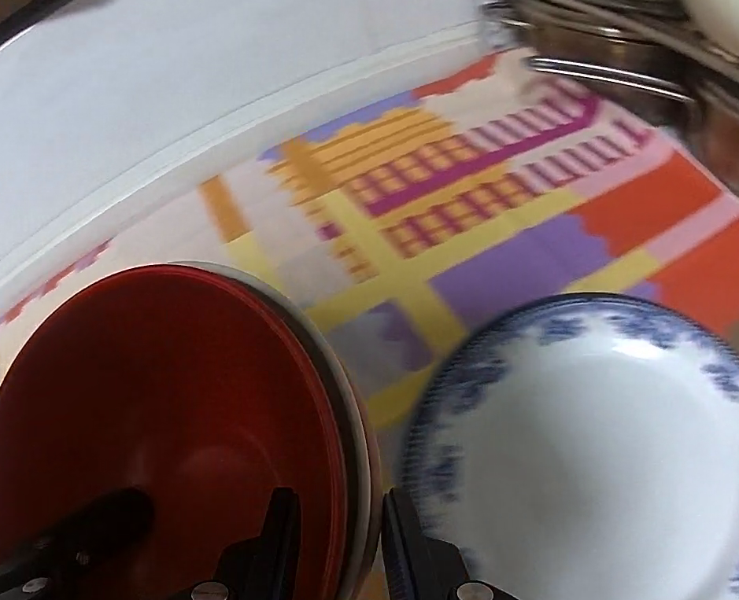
**Question:** distance camera the point at x=89, y=464
[centimetres] Roughly is fine. Don't use digits.
**Answer:** Fourteen centimetres

**Question:** Next: the point at x=725, y=372 or the point at x=726, y=485, which is closer to the camera?
**Answer:** The point at x=726, y=485

**Question:** the depth at the point at x=482, y=8? [centimetres] Roughly is fine. Don't use digits.
**Answer:** Forty-nine centimetres

**Question:** What distance separates the blue-rimmed plate at x=607, y=476 from the camera? [centimetres] Roughly is fine. Don't use digits.
**Answer:** Twenty-two centimetres

**Question:** When you look at this picture and think about how far things are from the camera, which would you say is nearer, the point at x=222, y=409 or the point at x=188, y=105?
**Answer:** The point at x=222, y=409

**Question:** What's the as-the-crow-flies distance from the blue-rimmed plate at x=607, y=476 to the point at x=726, y=485? [centimetres] Roughly is fine. Don't use digits.
**Answer:** Seven centimetres

**Question:** Please report the distance between the lens and the point at x=87, y=381. [centimetres] Roughly is fine. Don't use digits.
**Answer:** Fourteen centimetres

**Question:** How far apart, point to point, are the point at x=87, y=381 and the point at x=222, y=409? [centimetres] Roughly is fine. Don't use digits.
**Answer:** Five centimetres

